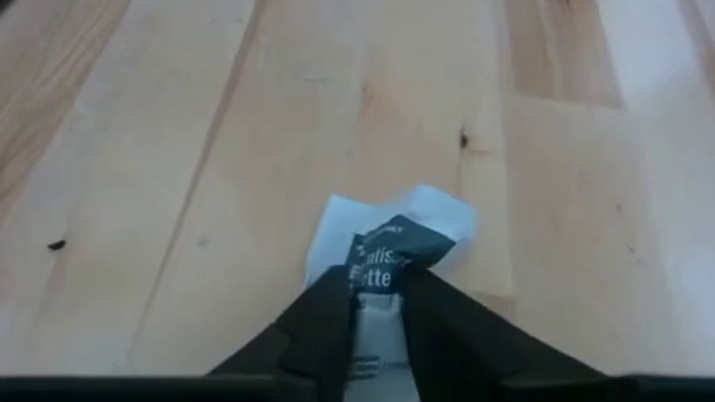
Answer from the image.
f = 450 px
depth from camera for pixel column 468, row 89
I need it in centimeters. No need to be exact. ~15 cm
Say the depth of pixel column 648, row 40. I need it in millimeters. ~169 mm
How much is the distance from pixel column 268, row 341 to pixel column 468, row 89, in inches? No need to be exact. ~4 in
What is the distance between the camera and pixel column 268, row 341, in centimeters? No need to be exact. ~7 cm
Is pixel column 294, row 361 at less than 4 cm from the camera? nope
